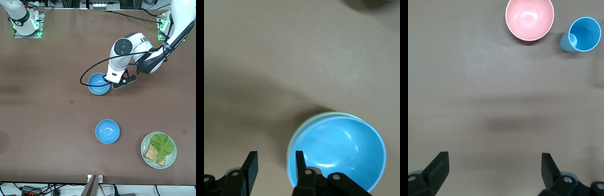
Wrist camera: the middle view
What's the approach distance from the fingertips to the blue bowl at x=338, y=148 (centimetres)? The remaining forward travel before the fingers are even with the blue bowl at x=338, y=148 is 9.5 cm.
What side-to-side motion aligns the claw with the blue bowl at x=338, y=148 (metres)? The lateral shift required before the jaws line up with the blue bowl at x=338, y=148 is 0.096 m right.
